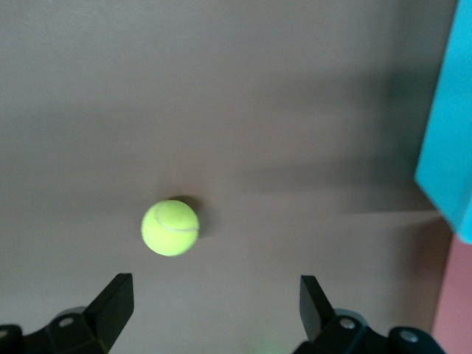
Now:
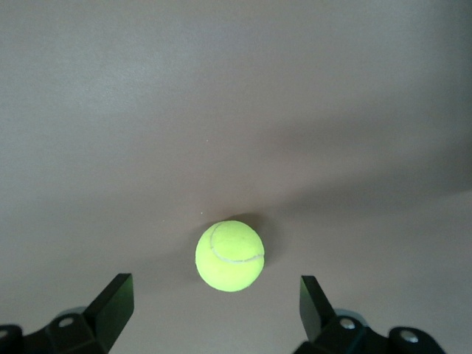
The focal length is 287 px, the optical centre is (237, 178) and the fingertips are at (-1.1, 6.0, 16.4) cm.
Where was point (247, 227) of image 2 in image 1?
[187, 206]
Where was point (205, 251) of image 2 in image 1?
[150, 220]
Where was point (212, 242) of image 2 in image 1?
[158, 213]
